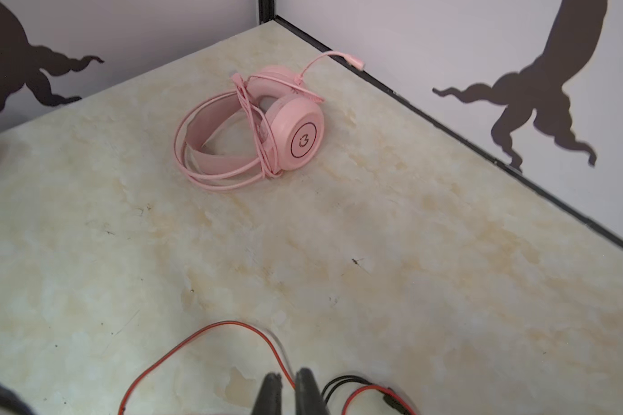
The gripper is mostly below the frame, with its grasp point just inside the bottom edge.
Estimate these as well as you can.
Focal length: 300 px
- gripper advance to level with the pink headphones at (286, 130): 34 centimeters
